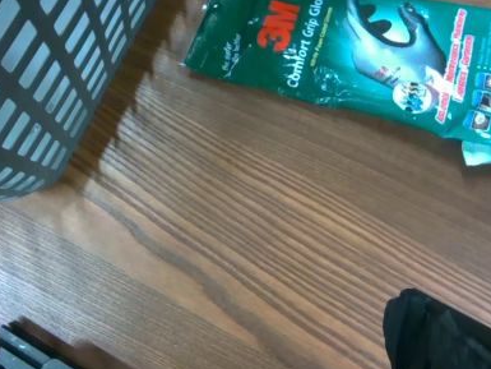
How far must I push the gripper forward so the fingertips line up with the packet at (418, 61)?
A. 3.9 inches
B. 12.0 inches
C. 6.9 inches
B
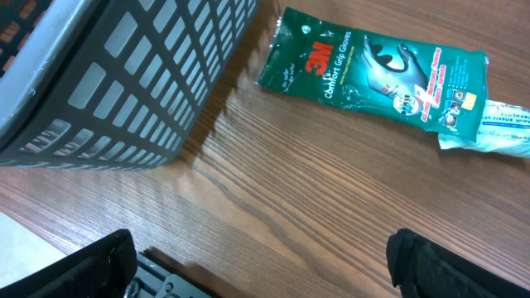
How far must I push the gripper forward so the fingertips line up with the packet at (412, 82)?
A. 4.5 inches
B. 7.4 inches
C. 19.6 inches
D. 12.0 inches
D
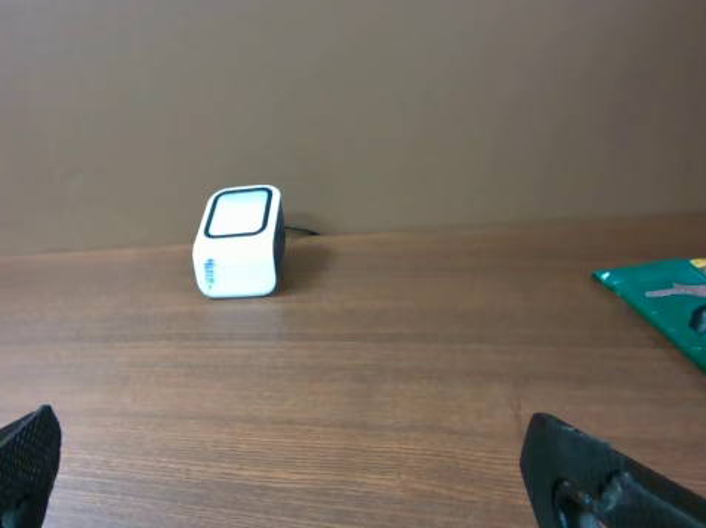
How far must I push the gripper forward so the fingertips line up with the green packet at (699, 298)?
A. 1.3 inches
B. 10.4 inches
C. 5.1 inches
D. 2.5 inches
B
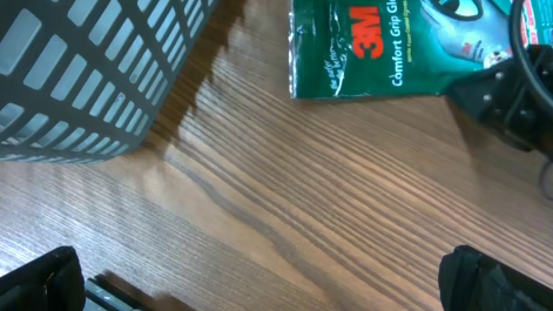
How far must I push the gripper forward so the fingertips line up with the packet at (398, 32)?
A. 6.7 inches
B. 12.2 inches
B
